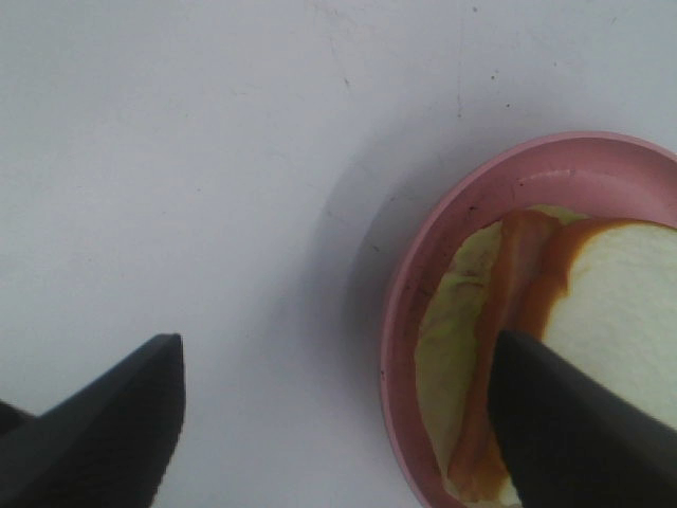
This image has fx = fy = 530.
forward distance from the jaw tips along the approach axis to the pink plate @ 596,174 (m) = 0.149
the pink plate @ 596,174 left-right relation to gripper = right
